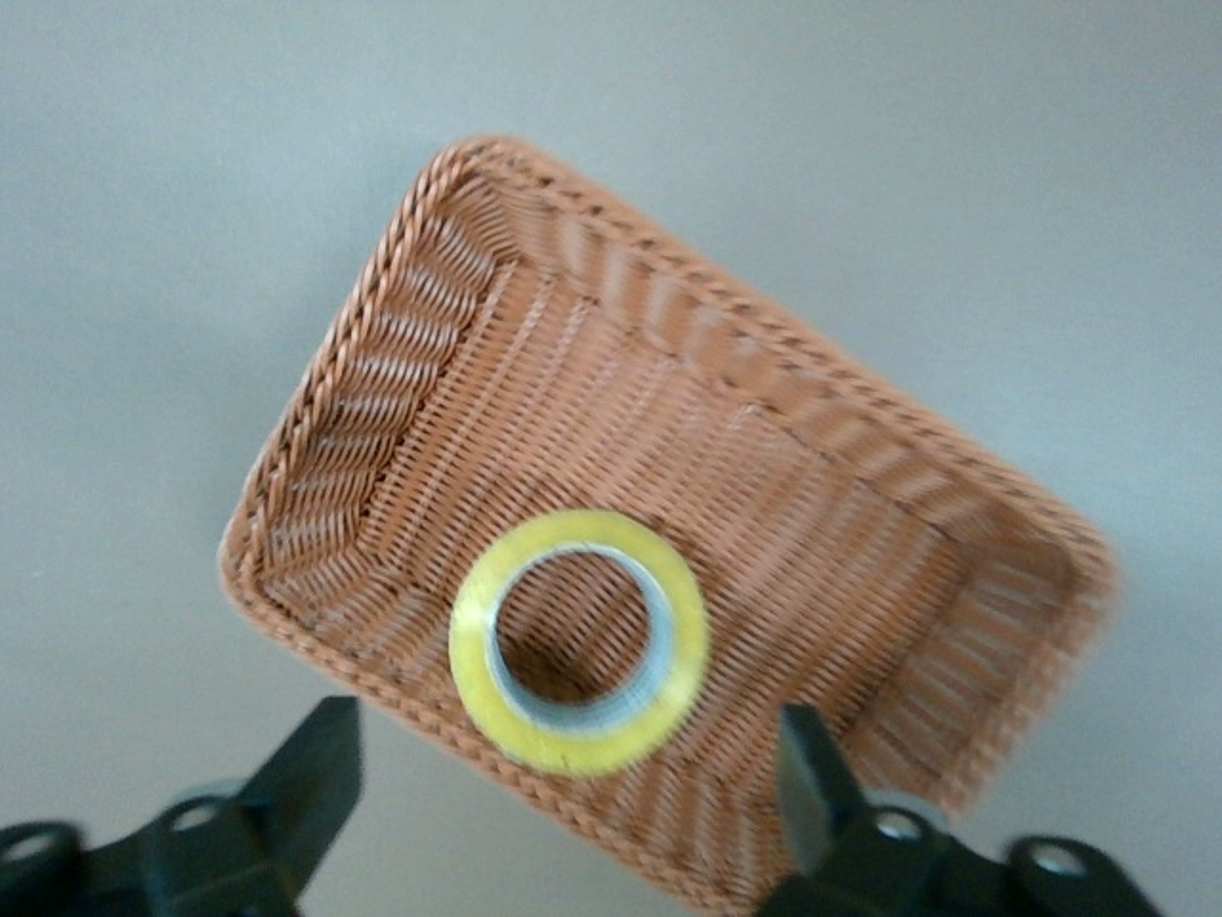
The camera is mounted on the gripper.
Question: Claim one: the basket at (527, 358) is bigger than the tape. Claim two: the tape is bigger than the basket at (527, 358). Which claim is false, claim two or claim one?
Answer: Claim two

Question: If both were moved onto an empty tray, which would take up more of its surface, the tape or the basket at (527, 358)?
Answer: The basket

